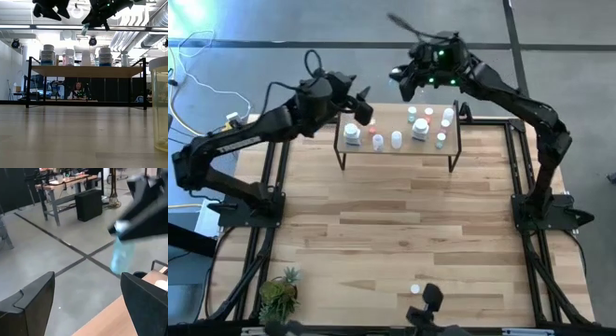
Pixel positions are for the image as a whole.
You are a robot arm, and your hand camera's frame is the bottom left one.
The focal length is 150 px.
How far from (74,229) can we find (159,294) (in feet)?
10.011

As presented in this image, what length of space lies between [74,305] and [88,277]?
16.73 inches

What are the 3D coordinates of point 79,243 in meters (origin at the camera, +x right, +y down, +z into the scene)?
(-0.087, -0.139, 2.580)

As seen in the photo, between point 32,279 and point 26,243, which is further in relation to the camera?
point 26,243

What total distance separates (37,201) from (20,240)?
94.60 inches

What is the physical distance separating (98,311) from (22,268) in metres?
1.314

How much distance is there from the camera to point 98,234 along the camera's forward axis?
9.190 feet

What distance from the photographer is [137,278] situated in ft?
0.307

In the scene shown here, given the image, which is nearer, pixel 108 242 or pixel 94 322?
pixel 94 322

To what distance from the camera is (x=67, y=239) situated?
2757mm

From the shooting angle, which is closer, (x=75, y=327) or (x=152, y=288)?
(x=152, y=288)

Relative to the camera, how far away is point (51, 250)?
2.484 metres

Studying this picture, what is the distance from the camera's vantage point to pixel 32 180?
3.293 metres

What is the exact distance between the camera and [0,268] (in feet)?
7.274

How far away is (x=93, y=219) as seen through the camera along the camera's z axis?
341.7 cm

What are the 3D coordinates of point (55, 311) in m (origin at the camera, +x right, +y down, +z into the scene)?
(-0.289, 0.597, 1.496)

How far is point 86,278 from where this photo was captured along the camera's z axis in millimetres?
1846
